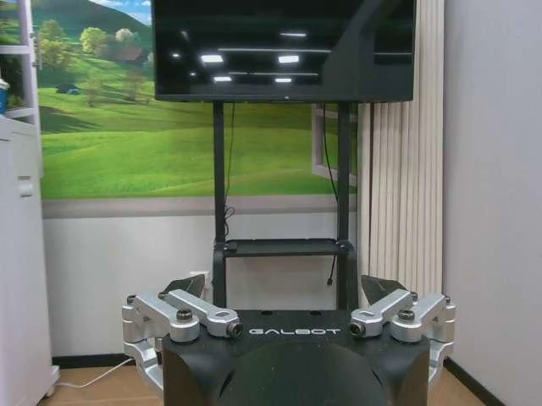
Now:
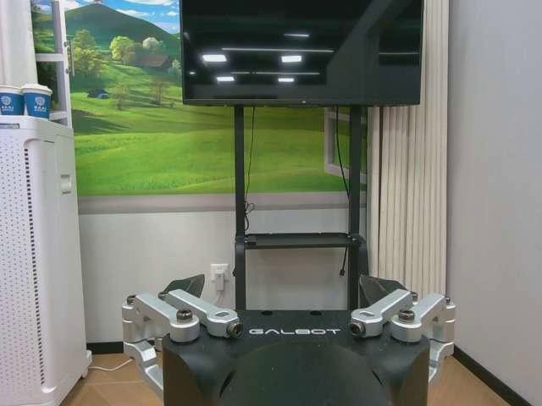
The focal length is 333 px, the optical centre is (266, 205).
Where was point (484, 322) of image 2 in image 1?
[483, 336]
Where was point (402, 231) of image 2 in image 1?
[395, 237]
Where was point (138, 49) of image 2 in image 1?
[111, 41]
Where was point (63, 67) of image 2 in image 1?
[29, 60]
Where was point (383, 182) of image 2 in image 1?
[373, 184]
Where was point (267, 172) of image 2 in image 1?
[250, 173]
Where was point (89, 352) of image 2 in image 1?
[55, 367]
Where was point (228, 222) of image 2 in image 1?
[207, 227]
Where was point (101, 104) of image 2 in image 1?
[71, 100]
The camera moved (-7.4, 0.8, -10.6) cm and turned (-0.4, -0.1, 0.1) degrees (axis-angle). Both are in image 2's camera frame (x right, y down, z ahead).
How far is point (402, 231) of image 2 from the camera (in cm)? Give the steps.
Same point in image 1: (395, 237)
Lens distortion: small
Corrected for the turn = (395, 237) rotated by (0.4, 0.1, -0.1) degrees = (396, 234)
Shift in x = 396 − 402 = -6 px, too small to triangulate
Estimated depth ≈ 154.6 cm
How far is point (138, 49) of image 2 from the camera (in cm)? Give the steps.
Same point in image 1: (111, 41)
Lens distortion: small
Corrected for the turn = (111, 41) rotated by (0.4, 0.1, -0.1) degrees = (111, 39)
Shift in x = 111 − 138 = -27 px
Pixels from centre = 111 − 266 = -155 px
Depth = (focal length × move right − pixels from centre × move ahead) / shift = (333 × (-7.4) − (-155) × (-10.6)) / (-27) = (-2464.2 − 1643) / (-27) = -4107.2 / (-27) = 152.1 cm
